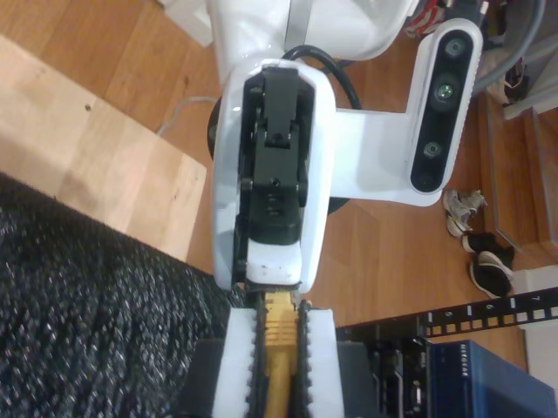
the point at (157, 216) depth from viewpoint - 68.4 cm
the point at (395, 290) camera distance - 244.6 cm
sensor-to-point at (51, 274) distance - 46.7 cm
